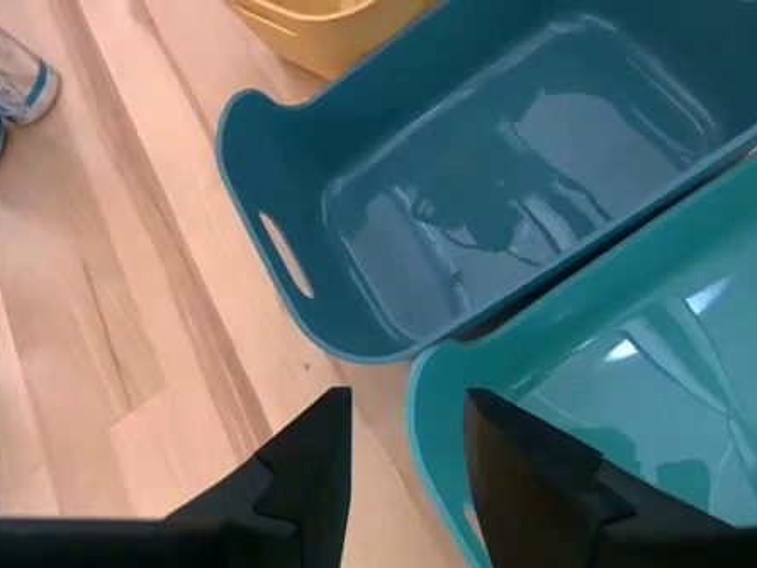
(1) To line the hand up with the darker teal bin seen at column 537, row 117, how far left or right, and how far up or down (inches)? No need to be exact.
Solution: 3 in to the right, then 2 in up
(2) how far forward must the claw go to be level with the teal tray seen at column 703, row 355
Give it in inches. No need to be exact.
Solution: ~4 in
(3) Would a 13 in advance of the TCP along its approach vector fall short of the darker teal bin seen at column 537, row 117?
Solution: No
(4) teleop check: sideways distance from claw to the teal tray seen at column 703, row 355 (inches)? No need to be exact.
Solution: 5 in to the right
